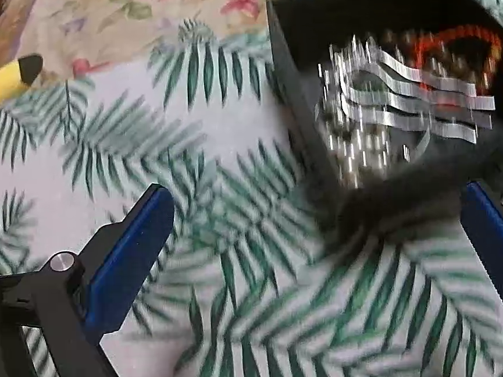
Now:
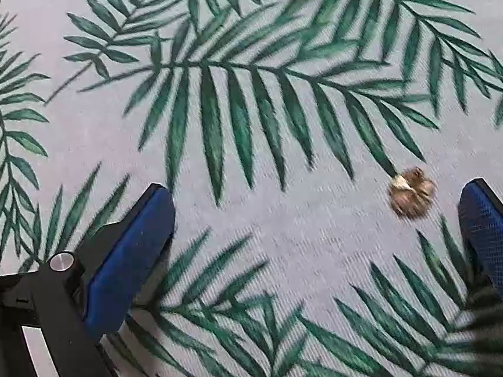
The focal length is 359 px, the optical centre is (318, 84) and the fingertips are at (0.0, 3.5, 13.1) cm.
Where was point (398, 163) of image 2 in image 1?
out of view
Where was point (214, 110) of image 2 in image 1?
out of view
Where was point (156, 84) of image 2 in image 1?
[201, 352]
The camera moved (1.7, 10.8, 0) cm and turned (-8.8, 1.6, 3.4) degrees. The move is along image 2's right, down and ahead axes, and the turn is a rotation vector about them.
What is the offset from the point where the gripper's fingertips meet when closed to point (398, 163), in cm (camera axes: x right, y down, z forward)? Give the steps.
In image 1: out of view, so can't triangulate
Estimated depth ≈ 12.3 cm
Right of the camera = (x − centre x) × depth / focal length = (398 − 318) × 12.3 / 359 = 2.7 cm
Down from the camera = (y − centre y) × depth / focal length = (163 − 84) × 12.3 / 359 = 2.7 cm
Offset = (right, down, depth) − fingertips = (2.7, 2.7, 12.3) − (0.0, 3.5, 13.1) = (2.7, -0.8, -0.8) cm
Between the fingers? maybe
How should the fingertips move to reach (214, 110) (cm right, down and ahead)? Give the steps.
In image 1: out of view, so can't triangulate
Estimated depth ≈ 13.5 cm
Right of the camera = (x − centre x) × depth / focal length = (214 − 318) × 13.5 / 359 = -3.9 cm
Down from the camera = (y − centre y) × depth / focal length = (110 − 84) × 13.5 / 359 = 1.0 cm
Offset = (right, down, depth) − fingertips = (-3.9, 1.0, 13.5) − (0.0, 3.5, 13.1) = (-3.9, -2.5, 0.4) cm
Between the fingers? no
